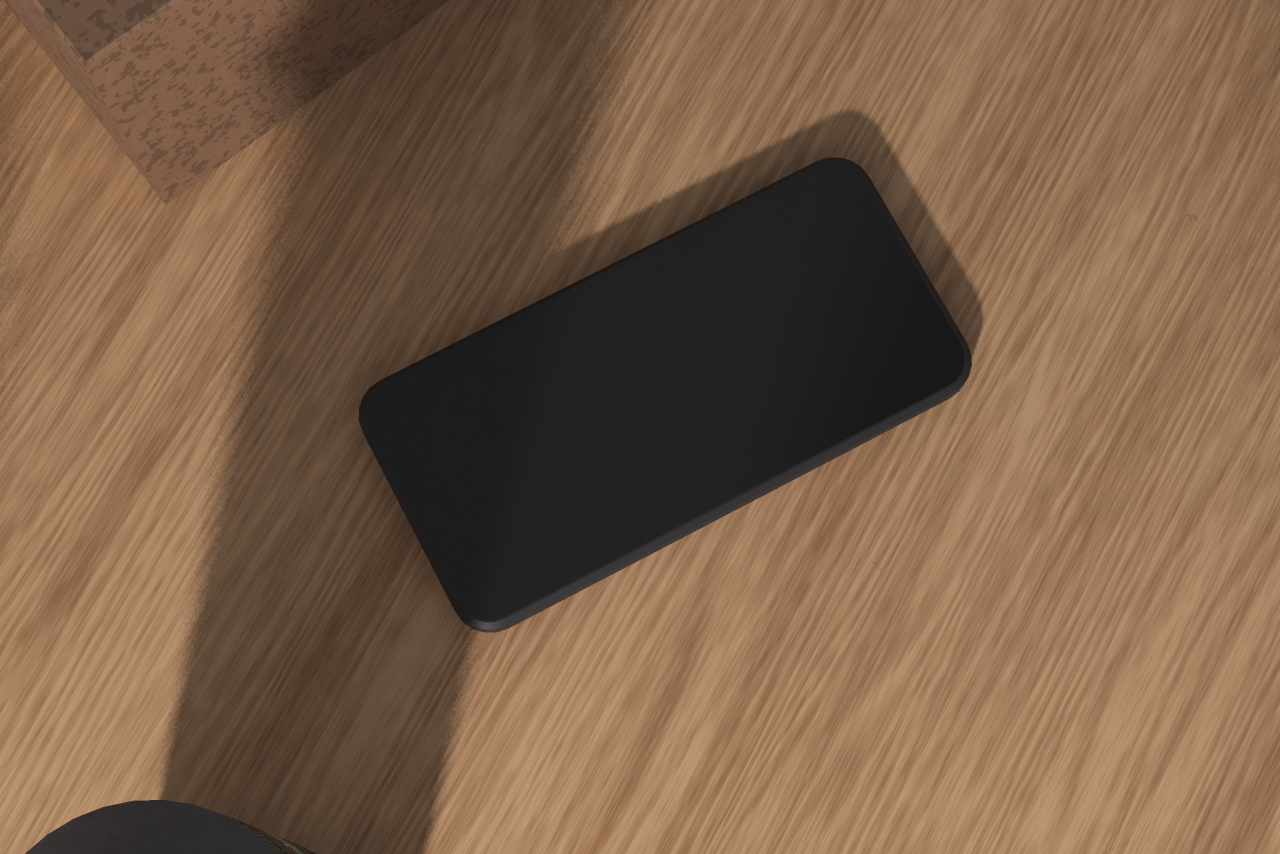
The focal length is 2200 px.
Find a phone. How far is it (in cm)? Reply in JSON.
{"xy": [662, 393], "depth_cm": 54.2}
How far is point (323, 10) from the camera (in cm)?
53.0
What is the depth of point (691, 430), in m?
0.540
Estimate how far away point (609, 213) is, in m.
0.562
